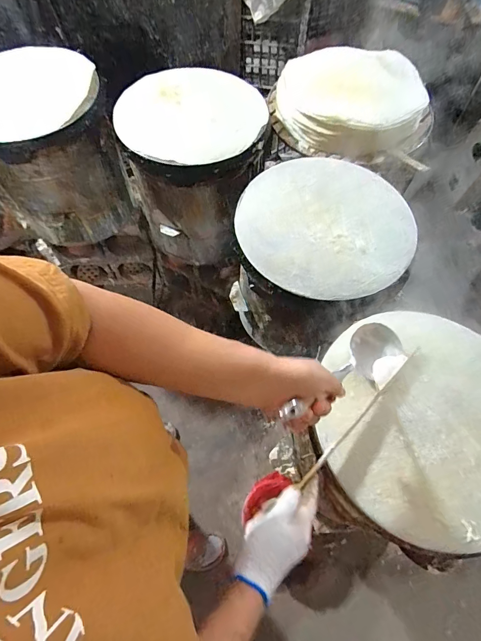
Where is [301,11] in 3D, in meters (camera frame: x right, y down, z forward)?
(0.173, -0.884, 1.012)

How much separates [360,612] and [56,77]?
1.672 m

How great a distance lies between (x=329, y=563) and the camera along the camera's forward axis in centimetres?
108.5

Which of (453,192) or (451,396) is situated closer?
(451,396)

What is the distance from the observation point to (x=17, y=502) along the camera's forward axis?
0.582ft

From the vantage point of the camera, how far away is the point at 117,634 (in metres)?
0.218

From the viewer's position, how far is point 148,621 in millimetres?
242

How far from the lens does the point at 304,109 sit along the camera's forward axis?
807 millimetres

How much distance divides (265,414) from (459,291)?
35.62 inches

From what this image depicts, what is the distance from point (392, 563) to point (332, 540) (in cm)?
17.5

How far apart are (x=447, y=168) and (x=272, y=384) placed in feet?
4.288

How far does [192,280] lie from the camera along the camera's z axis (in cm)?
146.0

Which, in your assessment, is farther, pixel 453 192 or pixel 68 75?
pixel 453 192

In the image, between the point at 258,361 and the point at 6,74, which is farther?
the point at 6,74

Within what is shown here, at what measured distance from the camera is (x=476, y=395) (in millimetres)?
550

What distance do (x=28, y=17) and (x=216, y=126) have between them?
801mm

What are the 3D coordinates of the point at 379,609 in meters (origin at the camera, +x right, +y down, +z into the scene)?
(0.391, 0.812, 0.993)

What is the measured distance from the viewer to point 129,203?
106.8cm

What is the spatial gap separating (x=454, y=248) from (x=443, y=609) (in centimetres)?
118.6

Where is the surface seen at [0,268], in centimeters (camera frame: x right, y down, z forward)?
(-15.8, -3.4, 23.3)

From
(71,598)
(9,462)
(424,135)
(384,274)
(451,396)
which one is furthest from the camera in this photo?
(424,135)

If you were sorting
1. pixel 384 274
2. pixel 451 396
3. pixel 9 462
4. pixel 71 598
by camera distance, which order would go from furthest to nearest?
pixel 384 274 → pixel 451 396 → pixel 71 598 → pixel 9 462

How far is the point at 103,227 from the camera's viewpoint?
1.097 m
